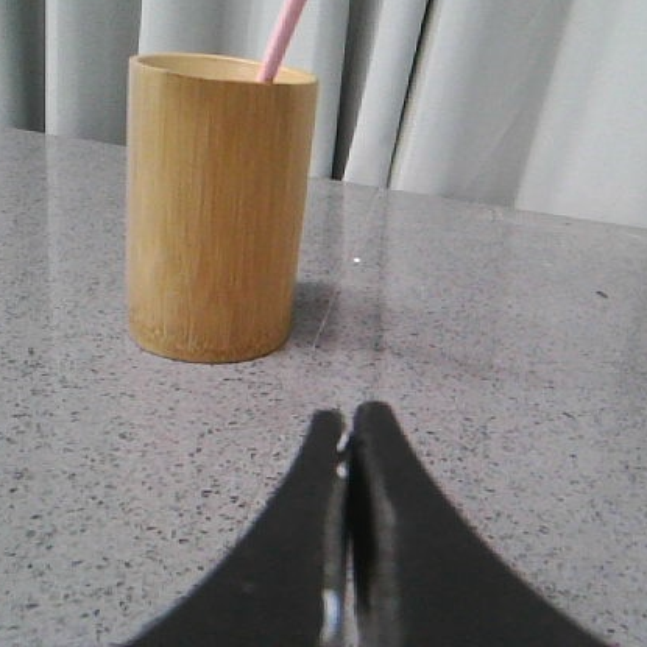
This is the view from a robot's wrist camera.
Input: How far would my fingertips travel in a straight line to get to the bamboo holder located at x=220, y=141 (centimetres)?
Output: Around 21.5 centimetres
